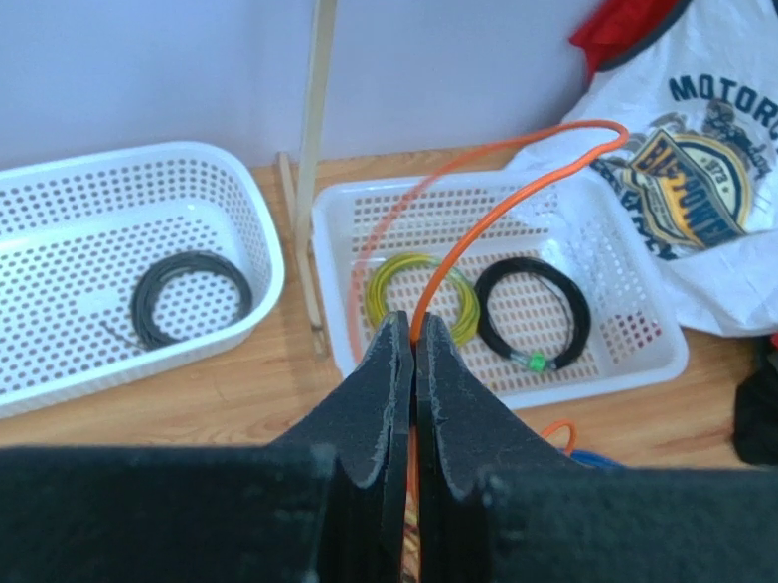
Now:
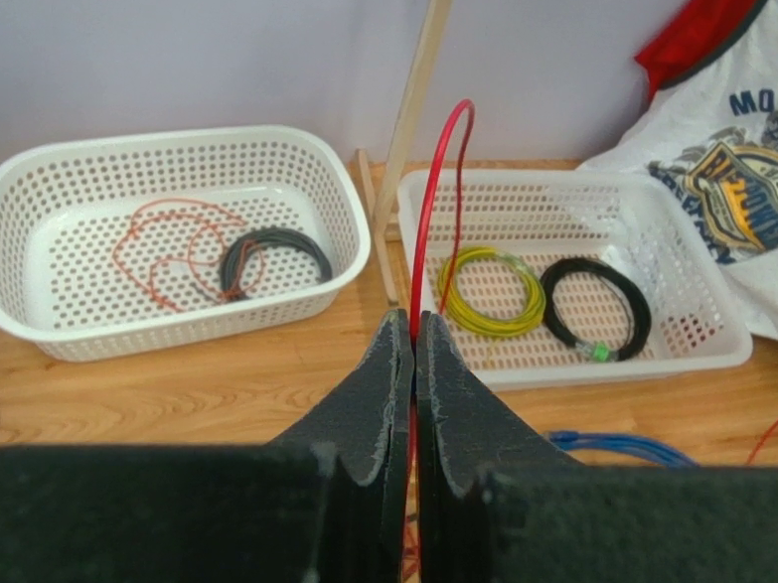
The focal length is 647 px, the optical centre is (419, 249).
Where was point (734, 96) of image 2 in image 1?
[674, 81]
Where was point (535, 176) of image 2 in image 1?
[463, 179]
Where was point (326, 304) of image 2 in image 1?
[248, 332]
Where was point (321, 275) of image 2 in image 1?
[241, 300]
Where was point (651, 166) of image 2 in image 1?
[589, 156]
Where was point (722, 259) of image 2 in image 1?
[664, 255]
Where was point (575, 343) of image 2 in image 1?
[510, 354]
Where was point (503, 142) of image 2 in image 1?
[436, 132]
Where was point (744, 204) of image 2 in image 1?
[683, 201]
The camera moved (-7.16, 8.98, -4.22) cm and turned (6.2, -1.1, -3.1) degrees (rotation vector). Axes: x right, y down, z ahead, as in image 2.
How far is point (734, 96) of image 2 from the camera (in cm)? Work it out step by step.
Match in image 1: (674, 81)
Lens distortion: small
With the camera's turn undone = (674, 81) rotated by (-6.2, 1.1, 3.1) degrees = (690, 167)
Parallax in y = 167 - 96 = 71 px
Pixels from centre = 167 - 249 = -82 px
Depth = (focal length * move down - pixels from centre * move ahead) / parallax = (647 * 8.98 - (-82) * (-4.22)) / 71 = (5810.06 - 346.04) / 71 = 5464.02 / 71 = 77.0 cm
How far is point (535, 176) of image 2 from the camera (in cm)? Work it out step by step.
Match in image 1: (463, 179)
Lens distortion: small
With the camera's turn undone = (463, 179) rotated by (-6.2, 1.1, 3.1) degrees = (477, 252)
Parallax in y = 252 - 176 = 76 px
Pixels from centre = 252 - 249 = 3 px
Depth = (focal length * move down - pixels from centre * move ahead) / parallax = (647 * 8.98 - 3 * (-4.22)) / 76 = (5810.06 - (-12.66)) / 76 = 5822.72 / 76 = 76.6 cm
